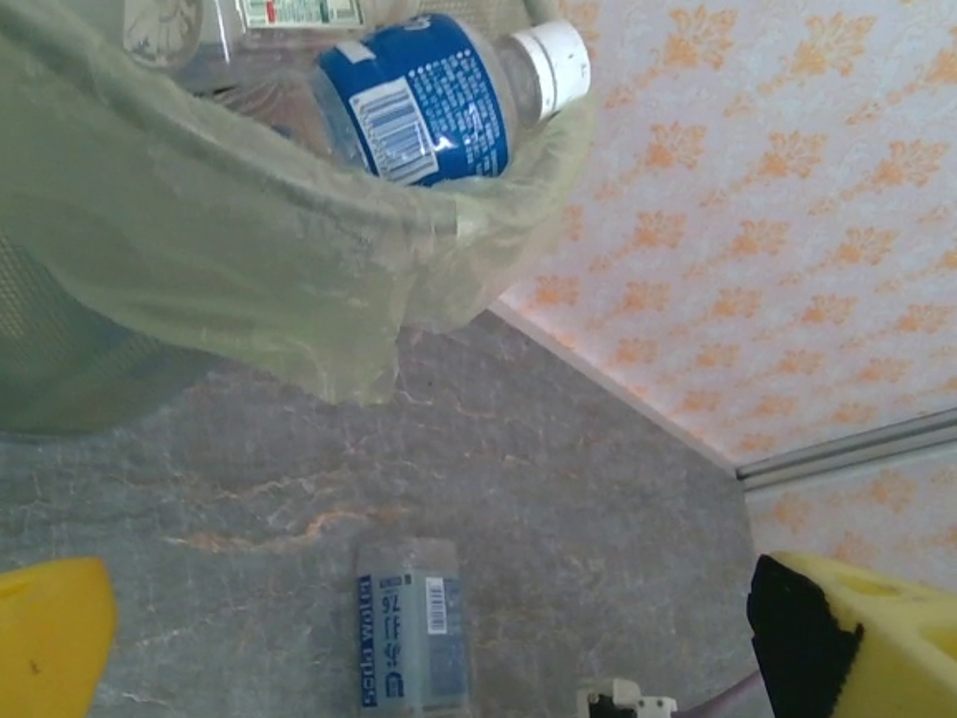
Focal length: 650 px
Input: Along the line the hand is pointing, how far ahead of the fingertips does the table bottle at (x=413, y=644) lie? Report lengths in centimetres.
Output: 20.0 cm.
